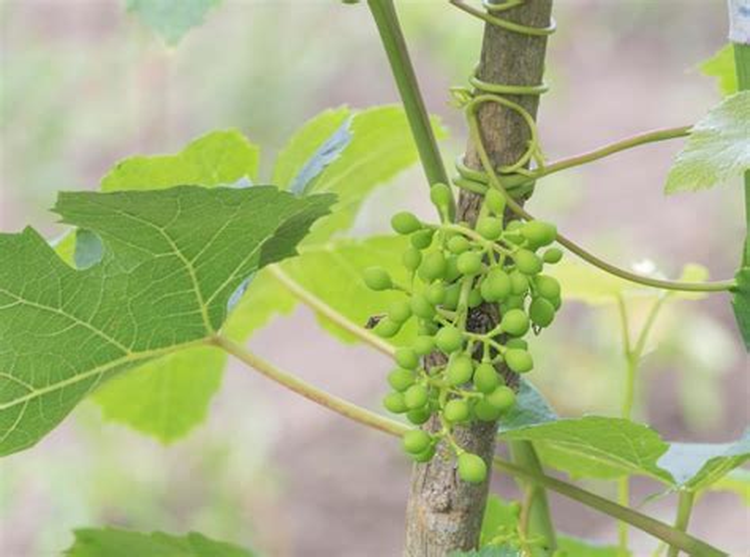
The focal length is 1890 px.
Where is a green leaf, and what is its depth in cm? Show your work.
Pixel: (190, 165)
Edges: (102, 181), (258, 152)
Size in pixels = √((258 − 102)² + (181 − 152)²) = 159 px
Physical size ≈ 5.9 cm
Depth = focal length × physical size / size in pixels = 1890 × 5.9 / 159 = 70.1 cm
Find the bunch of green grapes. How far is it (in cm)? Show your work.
Pixel: (446, 310)
Edges: (428, 459), (494, 190)
Size in pixels = √((494 − 428)² + (459 − 190)²) = 277 px
Physical size ≈ 8.1 cm
Depth = focal length × physical size / size in pixels = 1890 × 8.1 / 277 = 55.3 cm
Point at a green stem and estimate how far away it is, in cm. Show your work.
Pixel: (329, 312)
Edges: (268, 268), (393, 355)
Size in pixels = √((393 − 268)² + (355 − 268)²) = 152 px
Physical size ≈ 5.8 cm
Depth = focal length × physical size / size in pixels = 1890 × 5.8 / 152 = 72.1 cm
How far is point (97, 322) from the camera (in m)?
0.604
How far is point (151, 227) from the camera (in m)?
0.579
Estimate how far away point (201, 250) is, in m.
0.593
